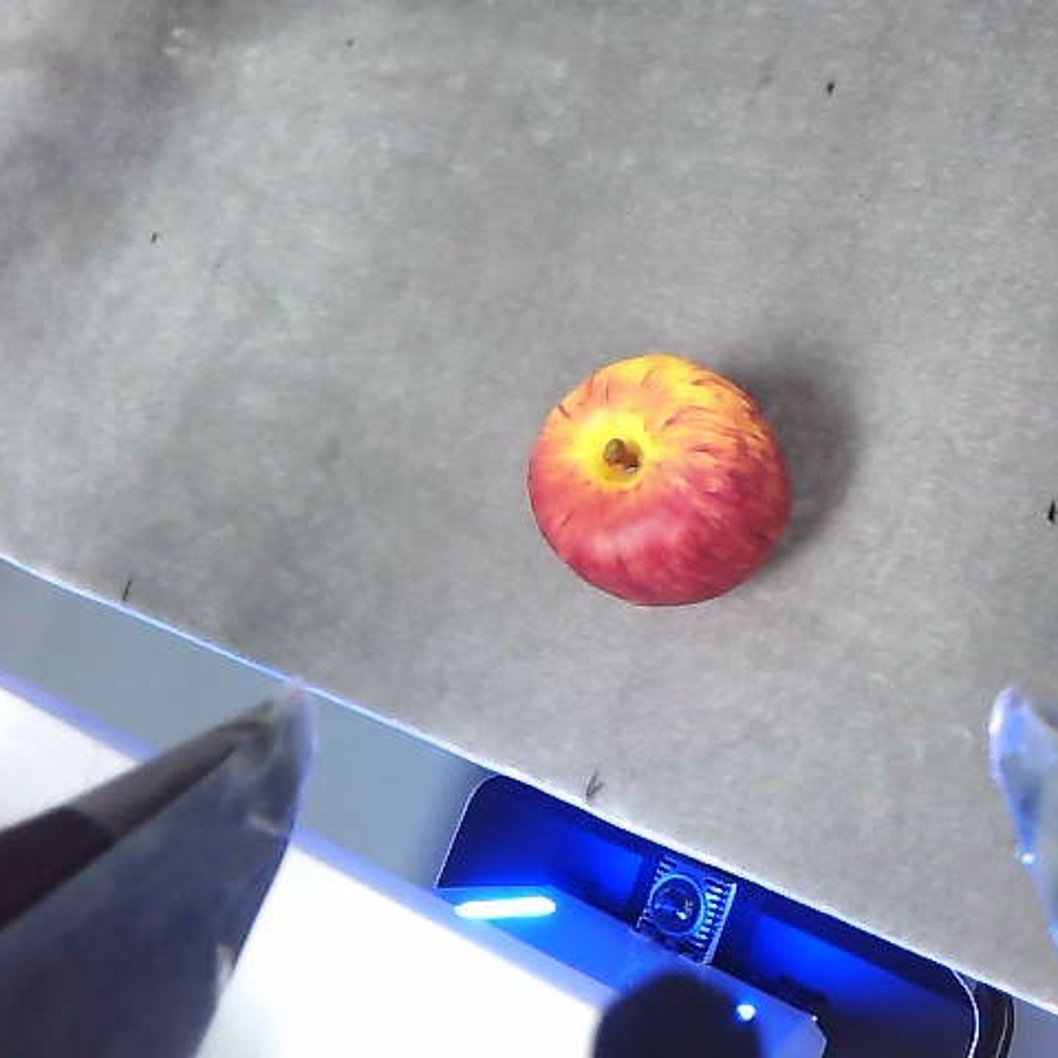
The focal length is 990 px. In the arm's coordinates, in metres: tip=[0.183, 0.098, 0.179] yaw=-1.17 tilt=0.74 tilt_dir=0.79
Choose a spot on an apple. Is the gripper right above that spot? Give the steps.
Apple: pixel (655, 479)
Going straight down, the gripper lands at: (847, 783)
Gap right in the image ~ -0.037 m
Gap up in the image ~ 0.074 m
Image right, in the arm's axes = (cos(yaw), sin(yaw)) = (cos(-1.17), sin(-1.17)) = (0.390, -0.921)
Image up, in the arm's axes = (-sin(yaw), cos(yaw)) = (0.921, 0.390)
Move = gap right * image right + gap up * image up = -0.037 * (0.390, -0.921) + 0.074 * (0.921, 0.390) = (0.054, 0.063) m
Target = tip + move = (0.183, 0.098) + (0.054, 0.063) = (0.237, 0.161) m
Distance to move = sqrt(0.054**2 + 0.063**2) = 0.083 m
Lined up (within 0.02 m)? 0.083 >= 0.02, so no
